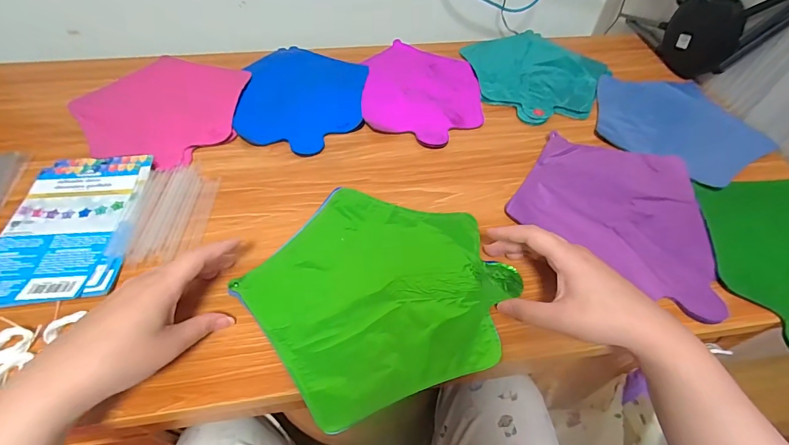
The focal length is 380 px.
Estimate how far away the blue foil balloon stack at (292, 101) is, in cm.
55.5
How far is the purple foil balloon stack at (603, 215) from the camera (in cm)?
43.3
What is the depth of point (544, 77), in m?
0.611
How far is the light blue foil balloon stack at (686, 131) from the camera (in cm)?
54.7
